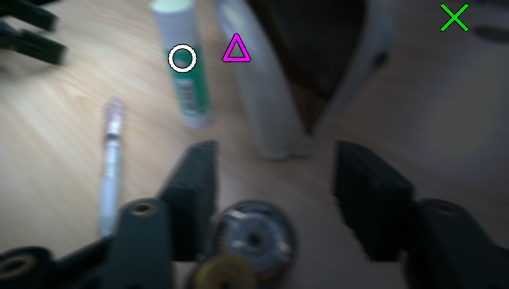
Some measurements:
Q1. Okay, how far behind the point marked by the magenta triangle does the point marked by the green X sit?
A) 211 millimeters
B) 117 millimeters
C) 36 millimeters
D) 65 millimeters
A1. A) 211 millimeters

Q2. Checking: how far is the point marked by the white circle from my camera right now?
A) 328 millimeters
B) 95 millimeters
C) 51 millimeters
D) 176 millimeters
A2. D) 176 millimeters

